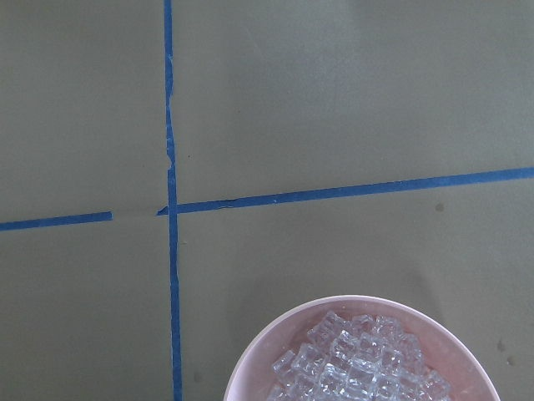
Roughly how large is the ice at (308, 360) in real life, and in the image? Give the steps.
True span ~ 2.4 cm
Edges: (302, 372), (316, 347)
Span in the image = sqrt((316 - 302)**2 + (372 - 347)**2) = 29 px
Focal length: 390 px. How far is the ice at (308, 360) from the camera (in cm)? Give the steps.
Depth = focal length * true span / span in the image = 390 * 2.4 / 29 = 32.3 cm
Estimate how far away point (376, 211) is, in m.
0.389
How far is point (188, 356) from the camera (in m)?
0.399
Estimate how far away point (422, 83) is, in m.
0.400
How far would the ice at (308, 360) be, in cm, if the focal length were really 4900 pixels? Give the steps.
Depth = focal length * true span / span in the image = 4900 * 2.4 / 29 = 405.5 cm
